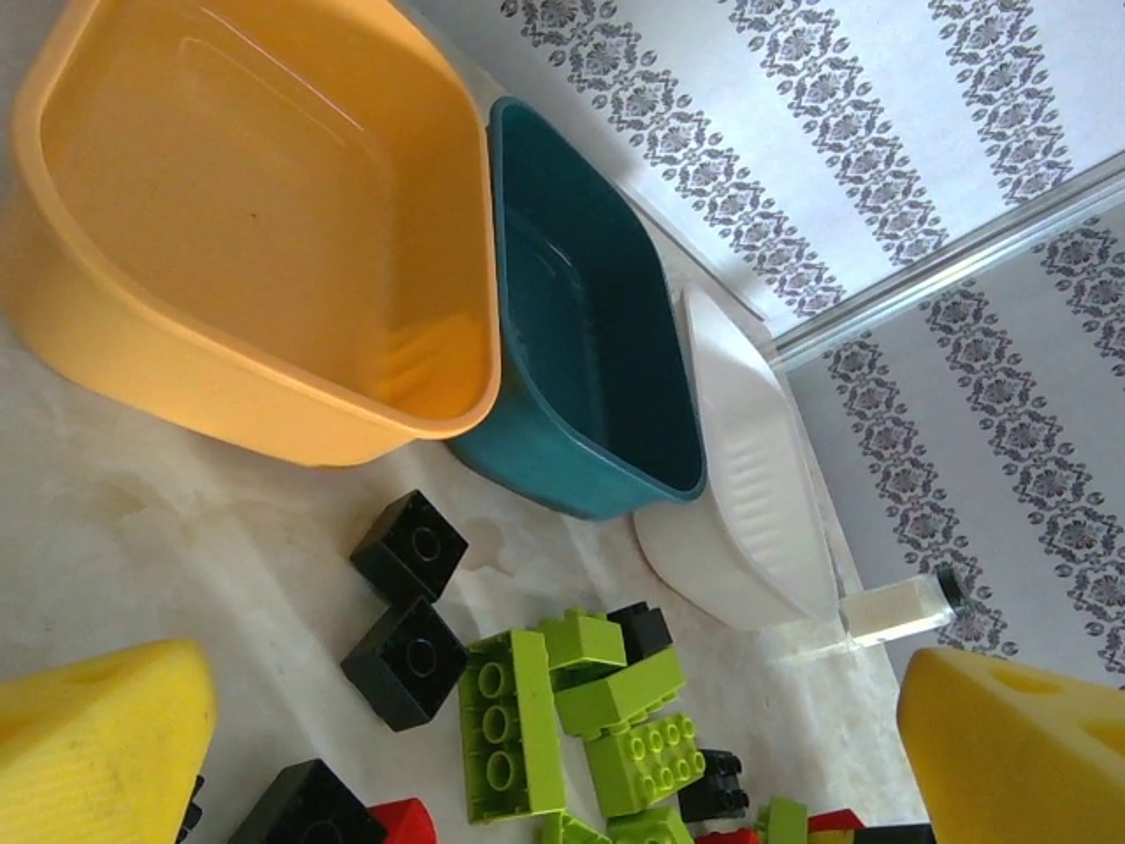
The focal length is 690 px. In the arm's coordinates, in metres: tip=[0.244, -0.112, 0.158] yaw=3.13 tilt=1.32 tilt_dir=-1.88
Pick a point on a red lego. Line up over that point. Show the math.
Red lego: pixel (415, 818)
Where the gripper would land: (94, 831)
Offset right in the image ≈ 0.073 m
Offset up in the image ≈ 0.011 m
Image right, in the arm's axes = (cos(yaw), sin(yaw)) = (cos(3.13), sin(3.13)) = (-1.000, 0.012)
Image up, in the arm's axes = (-sin(yaw), cos(yaw)) = (-0.012, -1.000)
Move = offset right × image right + offset up × image up = 0.073 × (-1.000, 0.012) + 0.011 × (-0.012, -1.000) = (-0.073, -0.010) m
Goal = tip + move = (0.244, -0.112) + (-0.073, -0.010) = (0.171, -0.122) m
Length of the move = √((-0.073)² + (-0.010)²) = 0.074 m
Lined up before the move (within 0.02 m)? 0.074 ≥ 0.02, so no
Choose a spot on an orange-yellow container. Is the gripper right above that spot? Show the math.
Orange-yellow container: pixel (248, 220)
Where the gripper would land: (94, 831)
Offset right in the image ≈ -0.037 m (as if seen from straight overhead; perspective puts the point's pixel right of the landing spot)
Offset up in the image ≈ 0.220 m
Image right, in the arm's axes = (cos(yaw), sin(yaw)) = (cos(3.13), sin(3.13)) = (-1.000, 0.012)
Image up, in the arm's axes = (-sin(yaw), cos(yaw)) = (-0.012, -1.000)
Move = offset right × image right + offset up × image up = -0.037 × (-1.000, 0.012) + 0.220 × (-0.012, -1.000) = (0.034, -0.220) m
Goal = tip + move = (0.244, -0.112) + (0.034, -0.220) = (0.278, -0.332) m
Length of the move = √(0.034² + (-0.220)²) = 0.223 m
Lined up (within 0.02 m)? 0.223 ≥ 0.02, so no
